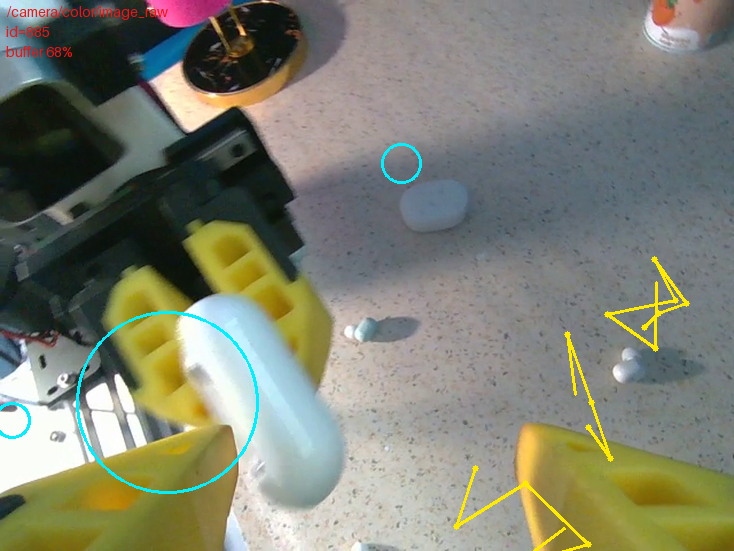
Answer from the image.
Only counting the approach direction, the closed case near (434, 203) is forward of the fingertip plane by 0.306m.
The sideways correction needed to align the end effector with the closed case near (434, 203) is 0.053m to the right.
